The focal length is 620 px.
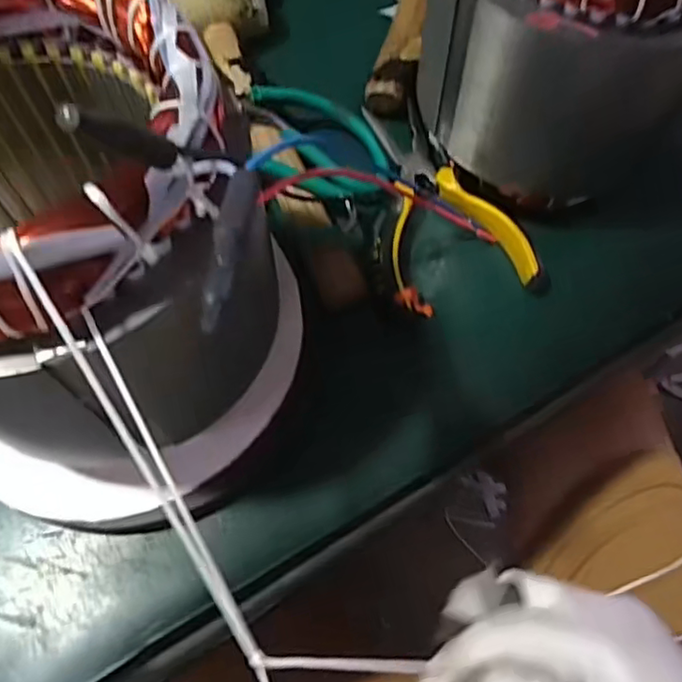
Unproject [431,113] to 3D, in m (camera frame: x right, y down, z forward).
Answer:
(0.054, -0.133, 0.365)

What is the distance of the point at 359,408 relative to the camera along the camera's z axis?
347 mm

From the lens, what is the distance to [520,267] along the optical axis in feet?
1.169

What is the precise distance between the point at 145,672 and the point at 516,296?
10.86 inches

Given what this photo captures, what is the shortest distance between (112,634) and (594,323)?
296 mm

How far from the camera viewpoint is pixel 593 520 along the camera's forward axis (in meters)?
0.475

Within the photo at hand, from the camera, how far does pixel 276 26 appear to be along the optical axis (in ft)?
1.463

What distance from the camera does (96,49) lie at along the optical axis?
23.7cm

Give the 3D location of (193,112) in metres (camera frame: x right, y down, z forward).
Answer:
(-0.043, -0.068, 0.186)

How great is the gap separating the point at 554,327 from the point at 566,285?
1.19 inches

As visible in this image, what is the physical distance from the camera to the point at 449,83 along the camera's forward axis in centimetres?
32.7

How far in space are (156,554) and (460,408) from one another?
0.559 feet

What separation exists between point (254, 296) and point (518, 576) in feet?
0.562

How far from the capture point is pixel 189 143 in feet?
0.595

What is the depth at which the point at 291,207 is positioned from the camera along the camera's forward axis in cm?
36.1

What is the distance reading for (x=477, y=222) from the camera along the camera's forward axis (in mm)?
365

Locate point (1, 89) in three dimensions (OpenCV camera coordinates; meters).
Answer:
(-0.132, -0.098, 0.248)

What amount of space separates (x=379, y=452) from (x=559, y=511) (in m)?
0.250
